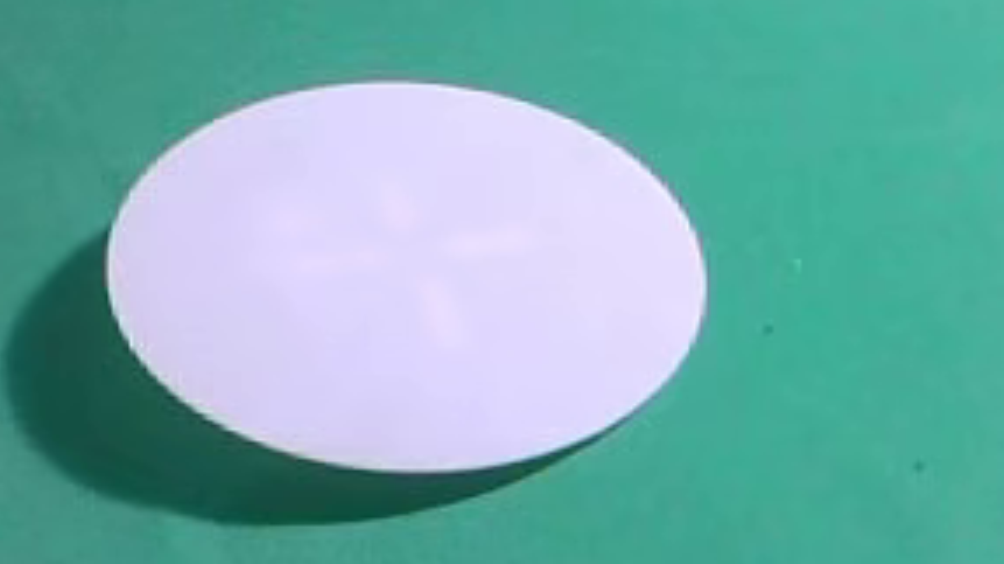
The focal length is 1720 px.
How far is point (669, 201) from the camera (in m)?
0.368
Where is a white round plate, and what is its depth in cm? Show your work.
Position in the image: (386, 274)
Opposite edges: (110, 276), (704, 276)
Span in the image = 704 - 110 = 594 px
True span ≈ 11.7 cm
Depth = focal length * true span / span in the image = 1720 * 11.7 / 594 = 33.9 cm
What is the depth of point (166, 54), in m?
0.419
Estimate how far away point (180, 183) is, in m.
0.355
